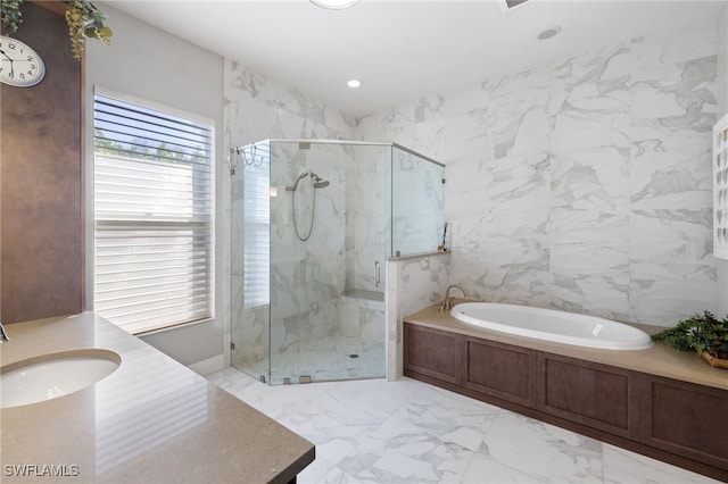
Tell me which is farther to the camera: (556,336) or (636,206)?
(636,206)

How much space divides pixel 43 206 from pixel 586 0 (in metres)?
3.56

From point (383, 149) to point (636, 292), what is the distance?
2433 millimetres

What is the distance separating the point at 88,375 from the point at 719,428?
115 inches

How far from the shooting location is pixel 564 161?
9.35ft

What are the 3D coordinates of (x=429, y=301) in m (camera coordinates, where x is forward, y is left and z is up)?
(3.13, -0.65, -0.59)

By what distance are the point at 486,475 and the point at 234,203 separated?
2672 mm

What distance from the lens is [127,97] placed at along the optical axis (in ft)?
7.23

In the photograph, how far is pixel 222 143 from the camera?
277 cm

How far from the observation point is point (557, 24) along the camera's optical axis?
236 centimetres

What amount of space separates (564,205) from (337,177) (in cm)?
210

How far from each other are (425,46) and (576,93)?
55.0 inches

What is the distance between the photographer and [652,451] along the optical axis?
1.76 m

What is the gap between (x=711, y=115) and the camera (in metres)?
2.30

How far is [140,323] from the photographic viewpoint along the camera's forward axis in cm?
235

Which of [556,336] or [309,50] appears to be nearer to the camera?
[556,336]

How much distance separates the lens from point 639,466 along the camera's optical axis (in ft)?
5.59

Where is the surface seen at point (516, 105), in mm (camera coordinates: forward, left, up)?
(3068, -1483, 1328)

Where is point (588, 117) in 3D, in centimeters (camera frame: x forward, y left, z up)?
(273, -194, 108)

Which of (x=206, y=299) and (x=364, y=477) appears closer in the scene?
(x=364, y=477)

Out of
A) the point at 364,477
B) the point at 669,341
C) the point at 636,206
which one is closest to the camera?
the point at 364,477

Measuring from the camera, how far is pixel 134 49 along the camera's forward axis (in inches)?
88.5

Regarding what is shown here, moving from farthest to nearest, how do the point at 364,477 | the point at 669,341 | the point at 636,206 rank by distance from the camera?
the point at 636,206 > the point at 669,341 > the point at 364,477
